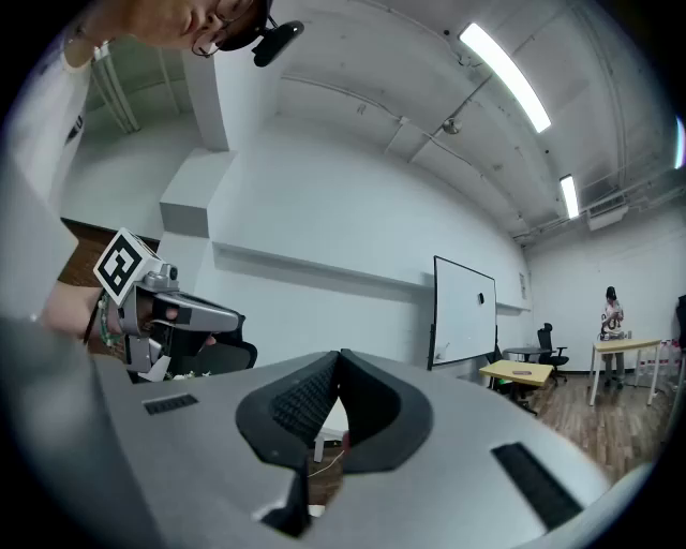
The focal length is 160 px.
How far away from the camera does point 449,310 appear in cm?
130.6

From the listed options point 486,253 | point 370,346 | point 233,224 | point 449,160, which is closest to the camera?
point 233,224

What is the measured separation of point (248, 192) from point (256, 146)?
0.600 m

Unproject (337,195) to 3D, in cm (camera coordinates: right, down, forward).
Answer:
(-5.6, -68.4, 135.9)

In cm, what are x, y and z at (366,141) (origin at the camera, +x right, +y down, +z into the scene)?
(29.1, -169.7, 174.2)

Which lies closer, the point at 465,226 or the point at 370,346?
the point at 370,346

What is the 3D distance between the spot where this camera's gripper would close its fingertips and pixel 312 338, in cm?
118.5

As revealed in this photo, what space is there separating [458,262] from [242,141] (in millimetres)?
2685

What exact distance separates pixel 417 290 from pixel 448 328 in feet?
1.681

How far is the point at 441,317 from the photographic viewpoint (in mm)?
1248

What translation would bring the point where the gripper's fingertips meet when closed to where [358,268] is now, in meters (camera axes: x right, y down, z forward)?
(0.125, -0.084, 1.151)

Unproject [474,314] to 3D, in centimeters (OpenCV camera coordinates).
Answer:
(141.7, 45.8, 144.7)

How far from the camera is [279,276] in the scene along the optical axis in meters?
1.193

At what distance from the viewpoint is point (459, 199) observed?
7.308ft

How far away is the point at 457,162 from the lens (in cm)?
183.7

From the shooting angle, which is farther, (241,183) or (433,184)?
(433,184)

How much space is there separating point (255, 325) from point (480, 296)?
7.486 feet

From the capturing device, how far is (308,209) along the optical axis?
48.27 inches

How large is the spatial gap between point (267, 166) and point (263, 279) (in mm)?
982

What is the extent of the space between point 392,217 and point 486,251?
204.7cm

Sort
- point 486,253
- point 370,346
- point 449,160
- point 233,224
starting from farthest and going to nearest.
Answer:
point 486,253
point 449,160
point 370,346
point 233,224

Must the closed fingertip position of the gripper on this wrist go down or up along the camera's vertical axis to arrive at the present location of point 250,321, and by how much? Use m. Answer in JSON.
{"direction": "down", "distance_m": 0.299}

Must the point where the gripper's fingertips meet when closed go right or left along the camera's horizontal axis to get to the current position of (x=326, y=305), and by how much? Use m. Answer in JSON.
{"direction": "left", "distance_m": 0.129}

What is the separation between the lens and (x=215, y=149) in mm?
898

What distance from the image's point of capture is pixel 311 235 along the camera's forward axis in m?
1.183

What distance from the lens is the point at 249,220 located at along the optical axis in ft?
3.435

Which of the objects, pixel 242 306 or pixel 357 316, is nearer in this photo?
pixel 242 306
